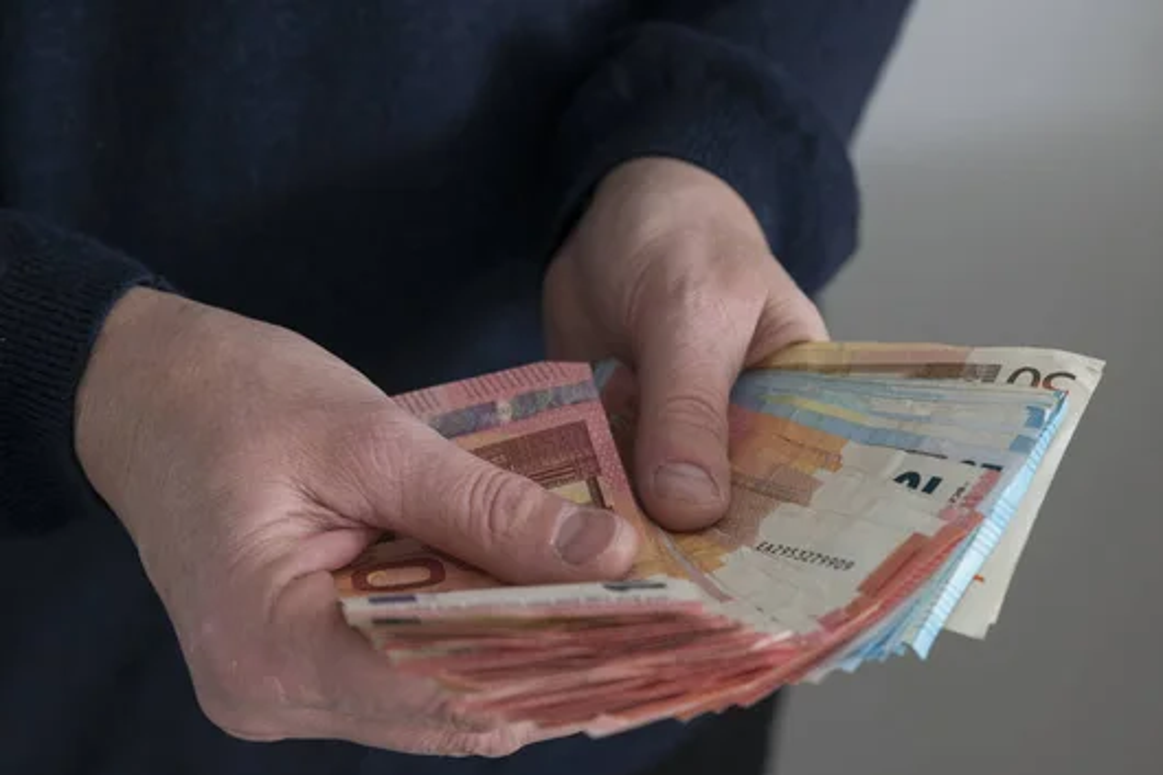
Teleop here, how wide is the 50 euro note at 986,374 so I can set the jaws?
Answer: approx. 7.3 cm
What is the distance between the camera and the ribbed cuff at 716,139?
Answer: approx. 52.6 cm
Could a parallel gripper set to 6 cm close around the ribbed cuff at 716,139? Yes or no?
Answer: no
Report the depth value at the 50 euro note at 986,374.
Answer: approx. 47.3 cm
